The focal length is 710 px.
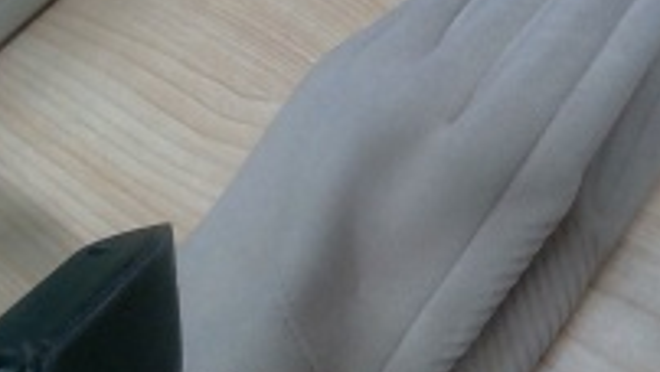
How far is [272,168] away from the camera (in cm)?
17.1

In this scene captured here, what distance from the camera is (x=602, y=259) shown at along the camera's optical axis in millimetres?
164

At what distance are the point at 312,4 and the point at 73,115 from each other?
0.301ft

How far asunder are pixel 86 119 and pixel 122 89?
1.6 centimetres

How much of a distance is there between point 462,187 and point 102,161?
0.134 m

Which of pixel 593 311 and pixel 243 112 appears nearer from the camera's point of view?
pixel 593 311

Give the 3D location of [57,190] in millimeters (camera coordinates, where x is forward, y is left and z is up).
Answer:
(235, 87, -2)

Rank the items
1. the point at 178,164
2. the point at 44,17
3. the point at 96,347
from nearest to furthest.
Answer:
the point at 96,347
the point at 178,164
the point at 44,17

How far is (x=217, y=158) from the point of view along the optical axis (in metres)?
0.224

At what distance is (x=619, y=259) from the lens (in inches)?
6.52

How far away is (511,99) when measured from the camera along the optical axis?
0.155 m

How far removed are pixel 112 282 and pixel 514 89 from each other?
0.104 metres

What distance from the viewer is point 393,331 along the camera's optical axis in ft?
0.460

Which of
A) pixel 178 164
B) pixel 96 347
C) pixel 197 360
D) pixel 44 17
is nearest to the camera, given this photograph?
pixel 96 347

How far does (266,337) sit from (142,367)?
0.052 meters

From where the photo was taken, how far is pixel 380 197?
6.00 inches

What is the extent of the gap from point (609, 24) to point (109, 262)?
12.8cm

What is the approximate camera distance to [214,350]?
0.139 meters

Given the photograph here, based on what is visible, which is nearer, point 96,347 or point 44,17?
point 96,347

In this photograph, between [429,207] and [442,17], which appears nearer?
[429,207]

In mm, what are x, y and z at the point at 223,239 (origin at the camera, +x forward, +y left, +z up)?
(166, 24, -13)

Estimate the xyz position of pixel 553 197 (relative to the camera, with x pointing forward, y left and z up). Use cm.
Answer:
(14.9, -4.8, -0.3)

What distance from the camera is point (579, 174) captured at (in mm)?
153
